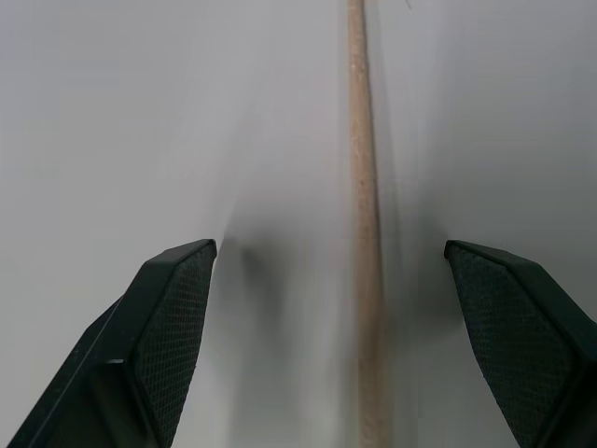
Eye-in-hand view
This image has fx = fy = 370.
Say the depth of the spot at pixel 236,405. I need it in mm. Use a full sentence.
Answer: In camera coordinates, the spot at pixel 236,405 has a depth of 104 millimetres.
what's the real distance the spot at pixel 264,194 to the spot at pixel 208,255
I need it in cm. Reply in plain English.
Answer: Straight-line distance, the spot at pixel 264,194 to the spot at pixel 208,255: 3.2 centimetres.
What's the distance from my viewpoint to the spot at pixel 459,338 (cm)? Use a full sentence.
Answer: Relative to the camera, the spot at pixel 459,338 sits at a depth of 9.9 centimetres.
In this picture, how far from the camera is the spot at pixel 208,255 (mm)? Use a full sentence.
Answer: The camera sees the spot at pixel 208,255 at a depth of 96 millimetres.
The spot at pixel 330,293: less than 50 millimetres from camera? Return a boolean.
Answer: false
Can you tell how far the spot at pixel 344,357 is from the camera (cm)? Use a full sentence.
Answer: From the lens, the spot at pixel 344,357 is about 10.3 centimetres away.
